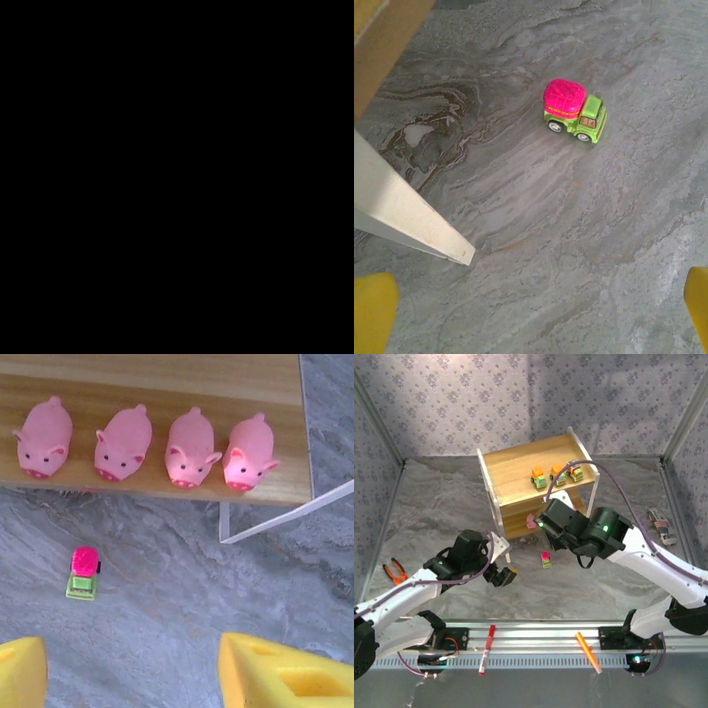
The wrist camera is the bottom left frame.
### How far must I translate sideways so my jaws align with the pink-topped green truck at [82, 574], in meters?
It comes to 0.046 meters to the left.

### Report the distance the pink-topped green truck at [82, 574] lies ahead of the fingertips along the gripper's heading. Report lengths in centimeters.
The pink-topped green truck at [82, 574] is 22.3 centimeters ahead.

